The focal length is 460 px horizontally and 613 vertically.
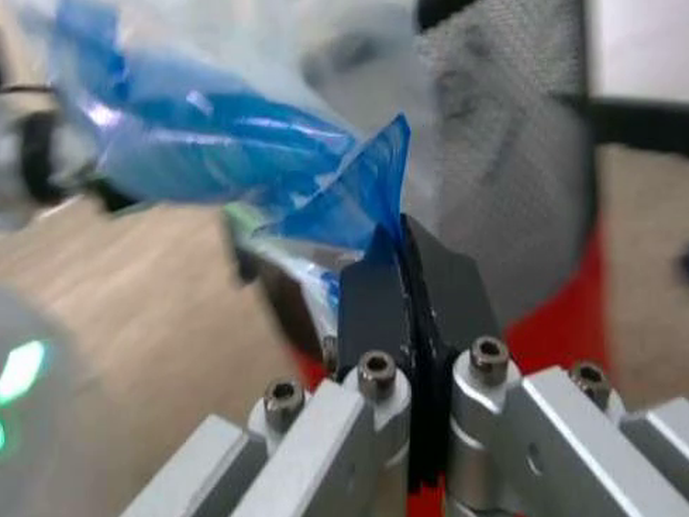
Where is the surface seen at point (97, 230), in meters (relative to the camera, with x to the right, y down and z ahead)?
(-0.827, -0.072, 1.535)

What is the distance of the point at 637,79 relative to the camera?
51.5 cm

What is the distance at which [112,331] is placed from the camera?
862mm

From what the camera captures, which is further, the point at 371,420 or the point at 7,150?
the point at 7,150

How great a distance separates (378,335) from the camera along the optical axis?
9.9 cm

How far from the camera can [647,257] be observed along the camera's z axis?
0.42 meters

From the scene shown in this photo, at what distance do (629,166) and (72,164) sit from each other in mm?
583

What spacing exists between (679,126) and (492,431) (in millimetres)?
535

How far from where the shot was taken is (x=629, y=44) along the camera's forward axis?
50.7 cm

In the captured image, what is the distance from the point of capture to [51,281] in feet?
4.31

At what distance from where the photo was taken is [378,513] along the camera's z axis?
0.09 m

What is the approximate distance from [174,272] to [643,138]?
0.82 metres

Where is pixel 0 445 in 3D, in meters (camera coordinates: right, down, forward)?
(-0.183, 0.075, 0.246)

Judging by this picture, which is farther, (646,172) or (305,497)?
(646,172)

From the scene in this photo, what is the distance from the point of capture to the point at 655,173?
0.49 m

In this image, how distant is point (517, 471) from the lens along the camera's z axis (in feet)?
0.27

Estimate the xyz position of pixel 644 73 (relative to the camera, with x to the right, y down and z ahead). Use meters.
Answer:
(0.339, -0.156, 0.503)

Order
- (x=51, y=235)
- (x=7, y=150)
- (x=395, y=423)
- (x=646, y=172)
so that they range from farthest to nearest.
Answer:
1. (x=51, y=235)
2. (x=646, y=172)
3. (x=7, y=150)
4. (x=395, y=423)

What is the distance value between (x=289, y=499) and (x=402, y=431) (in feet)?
0.10

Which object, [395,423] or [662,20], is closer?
[395,423]

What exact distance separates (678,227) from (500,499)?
447mm

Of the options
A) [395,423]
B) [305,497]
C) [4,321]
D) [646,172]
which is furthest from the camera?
[646,172]

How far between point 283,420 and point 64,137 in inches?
15.63
